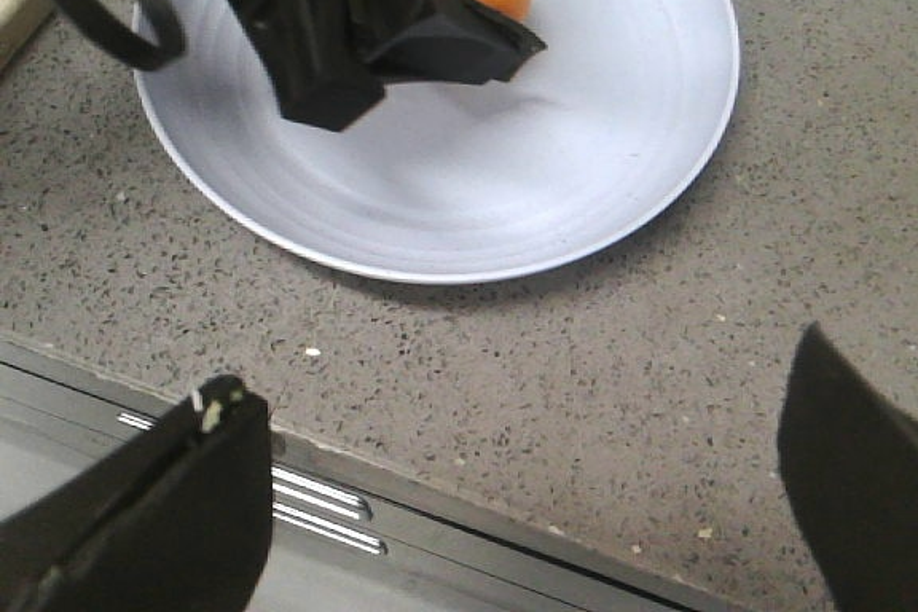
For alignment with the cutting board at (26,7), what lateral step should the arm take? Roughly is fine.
My estimate is 0.19 m left.
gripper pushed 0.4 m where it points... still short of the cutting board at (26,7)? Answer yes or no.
no
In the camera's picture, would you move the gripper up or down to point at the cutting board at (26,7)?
The gripper should go up.
